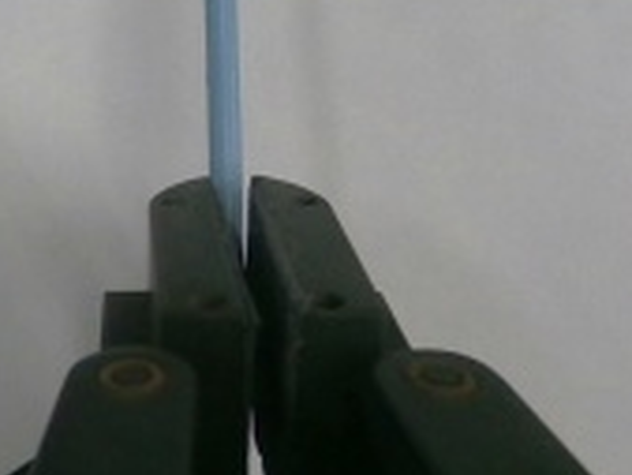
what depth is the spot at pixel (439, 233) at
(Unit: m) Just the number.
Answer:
0.15
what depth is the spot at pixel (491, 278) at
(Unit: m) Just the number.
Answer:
0.15
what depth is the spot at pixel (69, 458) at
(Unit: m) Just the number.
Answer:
0.06
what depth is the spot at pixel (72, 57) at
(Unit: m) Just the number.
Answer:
0.14
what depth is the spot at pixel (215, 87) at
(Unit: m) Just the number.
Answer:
0.14
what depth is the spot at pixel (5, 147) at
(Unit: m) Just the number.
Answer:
0.13
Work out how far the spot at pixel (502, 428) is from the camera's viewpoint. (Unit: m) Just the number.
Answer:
0.07
